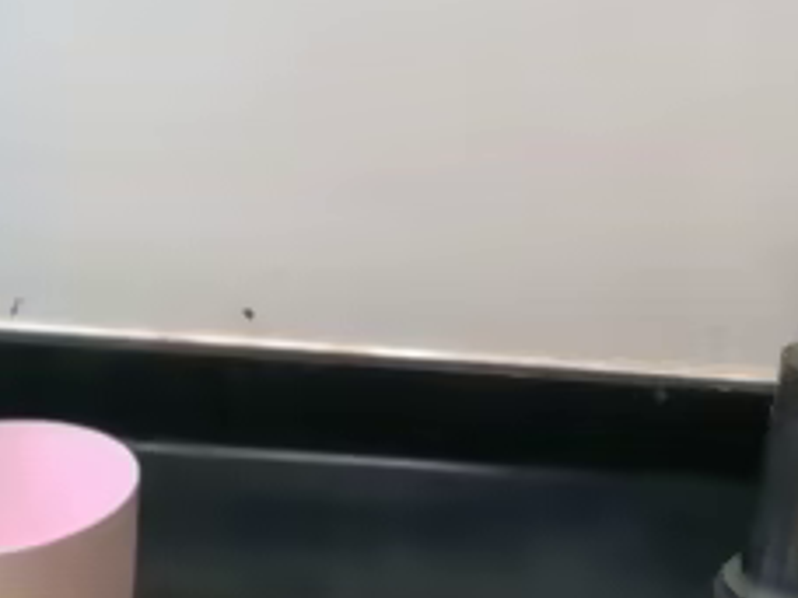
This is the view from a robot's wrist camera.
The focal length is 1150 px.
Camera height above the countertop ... 10 in
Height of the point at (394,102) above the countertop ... 6 in
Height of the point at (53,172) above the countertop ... 4 in
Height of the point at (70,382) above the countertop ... 1 in
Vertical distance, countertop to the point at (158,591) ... 0 in
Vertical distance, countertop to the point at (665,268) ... 4 in
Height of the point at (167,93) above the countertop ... 6 in
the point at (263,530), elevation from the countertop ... 0 in
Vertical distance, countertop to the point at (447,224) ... 4 in
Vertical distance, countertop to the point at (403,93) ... 6 in
